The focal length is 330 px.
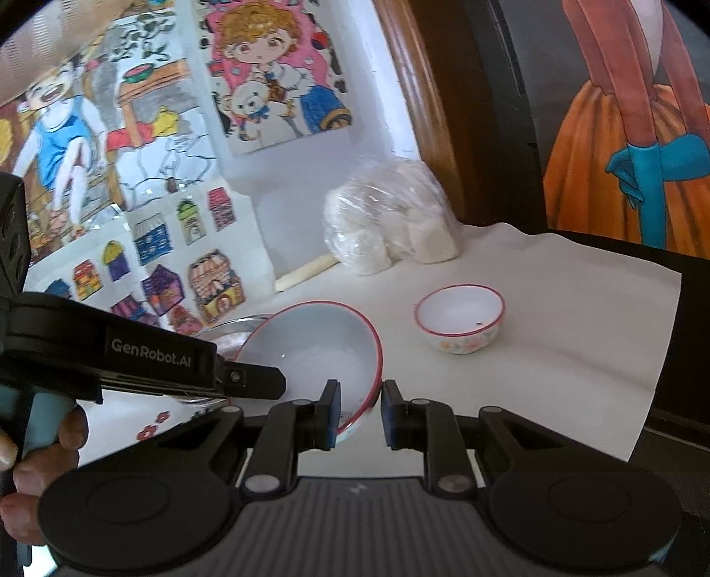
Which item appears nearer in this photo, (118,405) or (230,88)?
(118,405)

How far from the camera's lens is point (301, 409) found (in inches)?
3.75

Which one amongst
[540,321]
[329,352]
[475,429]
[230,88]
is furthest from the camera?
[230,88]

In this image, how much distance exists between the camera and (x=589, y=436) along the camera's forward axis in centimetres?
18.2

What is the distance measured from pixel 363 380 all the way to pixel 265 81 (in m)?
0.529

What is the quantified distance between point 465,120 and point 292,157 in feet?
1.174

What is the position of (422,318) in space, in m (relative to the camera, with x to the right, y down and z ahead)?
(0.064, 0.010, 0.326)

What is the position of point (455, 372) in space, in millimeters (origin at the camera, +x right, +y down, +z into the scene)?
(88, 59, 288)

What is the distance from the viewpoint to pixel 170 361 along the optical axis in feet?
0.343

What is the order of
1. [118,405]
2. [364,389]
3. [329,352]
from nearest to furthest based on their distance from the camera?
[364,389] → [329,352] → [118,405]

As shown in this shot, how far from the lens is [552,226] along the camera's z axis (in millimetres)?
689

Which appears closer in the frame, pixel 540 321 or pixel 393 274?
pixel 540 321

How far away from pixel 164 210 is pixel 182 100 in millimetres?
174

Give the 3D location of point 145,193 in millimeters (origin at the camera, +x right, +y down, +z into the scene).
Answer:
(-305, -164, 377)

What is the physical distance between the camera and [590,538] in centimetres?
3.3

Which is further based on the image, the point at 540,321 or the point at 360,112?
the point at 360,112

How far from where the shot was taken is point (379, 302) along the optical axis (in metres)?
0.436

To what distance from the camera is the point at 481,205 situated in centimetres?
64.7

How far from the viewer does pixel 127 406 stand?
0.363 m

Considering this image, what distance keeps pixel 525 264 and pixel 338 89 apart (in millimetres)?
464

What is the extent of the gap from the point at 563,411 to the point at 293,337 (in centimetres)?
20.7

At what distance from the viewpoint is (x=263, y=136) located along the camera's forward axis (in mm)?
472

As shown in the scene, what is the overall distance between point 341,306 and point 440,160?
1.723 feet
